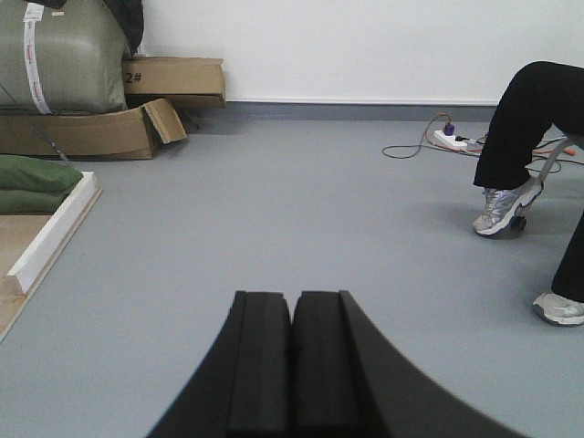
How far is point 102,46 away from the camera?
206.6 cm

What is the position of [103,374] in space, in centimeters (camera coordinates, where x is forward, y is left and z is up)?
(117.5, 48.3, -44.1)

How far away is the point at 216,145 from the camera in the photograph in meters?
2.416

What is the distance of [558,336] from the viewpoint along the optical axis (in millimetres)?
1322

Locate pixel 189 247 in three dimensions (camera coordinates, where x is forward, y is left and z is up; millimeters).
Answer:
(1644, 369, -160)

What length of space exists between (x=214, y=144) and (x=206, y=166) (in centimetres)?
25.9

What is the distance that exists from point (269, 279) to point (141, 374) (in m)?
0.492

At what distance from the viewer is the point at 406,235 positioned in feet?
5.716

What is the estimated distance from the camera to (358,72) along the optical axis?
259.0cm

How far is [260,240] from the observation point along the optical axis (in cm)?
169.2

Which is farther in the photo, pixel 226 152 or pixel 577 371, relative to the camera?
pixel 226 152

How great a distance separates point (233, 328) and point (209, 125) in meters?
2.623

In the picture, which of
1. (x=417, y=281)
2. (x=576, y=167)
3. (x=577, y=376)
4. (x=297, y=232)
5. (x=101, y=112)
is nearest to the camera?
(x=577, y=376)

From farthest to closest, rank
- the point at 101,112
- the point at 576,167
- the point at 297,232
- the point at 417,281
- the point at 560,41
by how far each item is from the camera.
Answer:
the point at 560,41 → the point at 576,167 → the point at 101,112 → the point at 297,232 → the point at 417,281

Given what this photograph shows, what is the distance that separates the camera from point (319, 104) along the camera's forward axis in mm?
2692

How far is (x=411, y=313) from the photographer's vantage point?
1388mm

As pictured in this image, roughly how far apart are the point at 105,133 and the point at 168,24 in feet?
2.469

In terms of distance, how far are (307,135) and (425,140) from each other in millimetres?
657

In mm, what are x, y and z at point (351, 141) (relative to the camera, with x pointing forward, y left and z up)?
(2495, -335, 343)

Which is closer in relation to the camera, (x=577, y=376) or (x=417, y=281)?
(x=577, y=376)

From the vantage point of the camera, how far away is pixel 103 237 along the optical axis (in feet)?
5.537

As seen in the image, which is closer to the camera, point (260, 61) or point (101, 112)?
point (101, 112)

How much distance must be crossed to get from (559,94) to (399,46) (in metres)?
1.269
